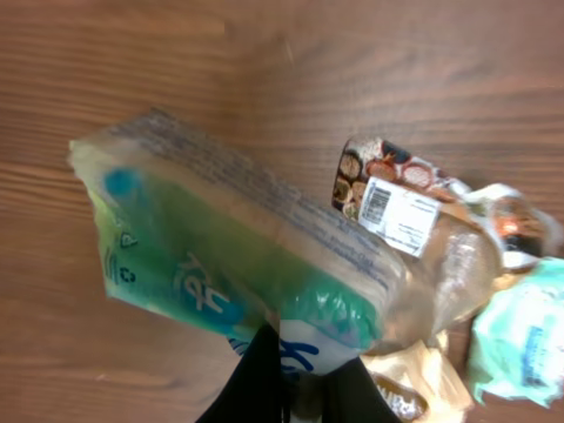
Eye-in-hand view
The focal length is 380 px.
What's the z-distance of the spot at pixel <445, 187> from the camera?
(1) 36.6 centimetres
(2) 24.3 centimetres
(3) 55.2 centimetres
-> 2
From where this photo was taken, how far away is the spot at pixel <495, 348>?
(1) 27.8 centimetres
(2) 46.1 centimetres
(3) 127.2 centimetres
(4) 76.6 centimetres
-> 1
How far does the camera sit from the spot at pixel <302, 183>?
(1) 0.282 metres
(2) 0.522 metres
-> 1
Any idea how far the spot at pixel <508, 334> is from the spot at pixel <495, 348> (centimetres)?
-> 1.4 centimetres
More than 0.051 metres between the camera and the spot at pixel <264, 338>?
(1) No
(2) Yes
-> 2
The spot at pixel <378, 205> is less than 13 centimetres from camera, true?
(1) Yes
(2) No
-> 2
